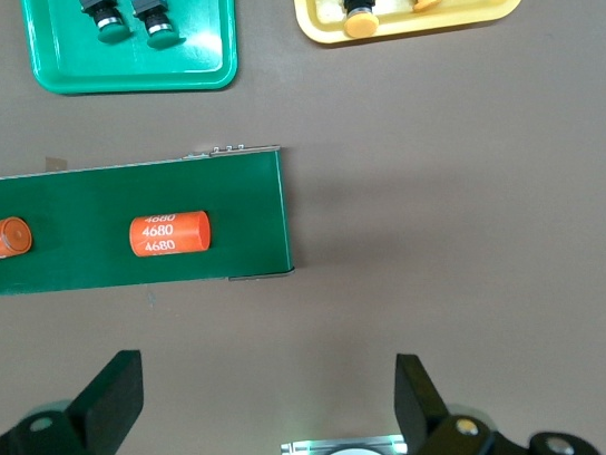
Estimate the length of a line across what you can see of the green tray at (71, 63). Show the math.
True size ~ 25.3 cm
Edges: (24, 16), (233, 9)
Size in the image = sqrt((233 - 24)**2 + (16 - 9)**2) = 209 px
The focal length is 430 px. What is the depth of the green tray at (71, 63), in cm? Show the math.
Distance = focal length * true size / size in the image = 430 * 25.3 / 209 = 52.1 cm
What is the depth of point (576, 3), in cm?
51.5
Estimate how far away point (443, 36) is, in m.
0.528
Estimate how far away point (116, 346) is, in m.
0.641
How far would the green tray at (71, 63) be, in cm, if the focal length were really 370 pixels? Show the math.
Distance = focal length * true size / size in the image = 370 * 25.3 / 209 = 44.8 cm
